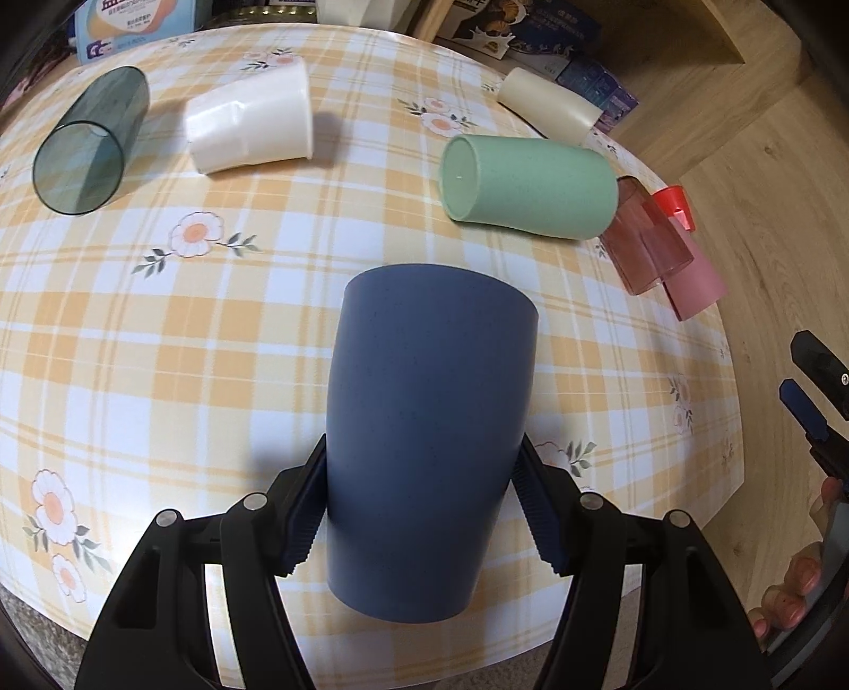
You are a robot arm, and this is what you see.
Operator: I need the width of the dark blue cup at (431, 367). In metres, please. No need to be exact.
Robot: Approximately 0.06 m.
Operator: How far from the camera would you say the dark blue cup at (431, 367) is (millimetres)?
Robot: Approximately 78 mm.
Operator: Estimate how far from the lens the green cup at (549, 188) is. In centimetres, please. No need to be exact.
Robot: Approximately 16 cm.
